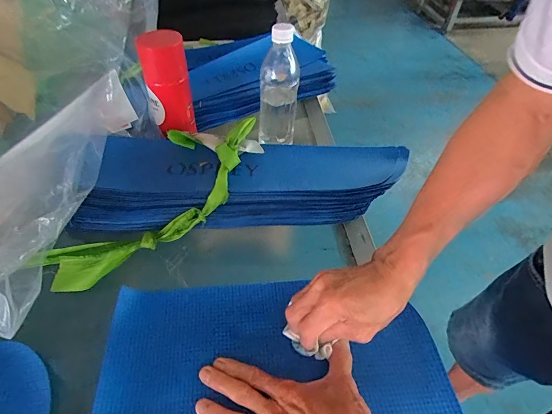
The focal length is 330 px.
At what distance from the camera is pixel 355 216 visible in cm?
47.9

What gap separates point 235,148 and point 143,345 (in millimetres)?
263

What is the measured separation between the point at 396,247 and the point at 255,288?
173 millimetres

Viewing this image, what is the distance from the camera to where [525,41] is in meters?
0.299

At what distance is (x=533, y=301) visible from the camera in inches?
19.17

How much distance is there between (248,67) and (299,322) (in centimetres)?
53.5

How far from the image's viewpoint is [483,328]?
585 mm

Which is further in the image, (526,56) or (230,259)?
(230,259)

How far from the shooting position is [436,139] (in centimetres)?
185.7

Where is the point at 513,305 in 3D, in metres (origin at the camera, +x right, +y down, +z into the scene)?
(0.349, 0.146, 0.519)

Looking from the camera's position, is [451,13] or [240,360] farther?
[451,13]

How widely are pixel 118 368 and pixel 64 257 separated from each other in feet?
0.573

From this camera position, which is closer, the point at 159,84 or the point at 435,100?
the point at 159,84

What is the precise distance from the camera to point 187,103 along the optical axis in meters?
0.492

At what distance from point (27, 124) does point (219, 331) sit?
46.0cm

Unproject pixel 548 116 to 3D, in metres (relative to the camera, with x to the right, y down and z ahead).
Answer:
(0.244, -0.082, 0.320)

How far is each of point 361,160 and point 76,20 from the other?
19.92 inches

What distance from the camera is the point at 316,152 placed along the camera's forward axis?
488 mm

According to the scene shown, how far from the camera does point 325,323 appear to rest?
323mm

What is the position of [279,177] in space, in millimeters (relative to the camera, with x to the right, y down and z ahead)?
(3, -40, 446)

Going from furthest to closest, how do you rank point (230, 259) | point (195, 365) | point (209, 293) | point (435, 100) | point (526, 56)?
point (435, 100) → point (230, 259) → point (209, 293) → point (195, 365) → point (526, 56)

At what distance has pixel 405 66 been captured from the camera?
2.057 meters

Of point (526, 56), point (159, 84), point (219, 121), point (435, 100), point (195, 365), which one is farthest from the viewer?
point (435, 100)
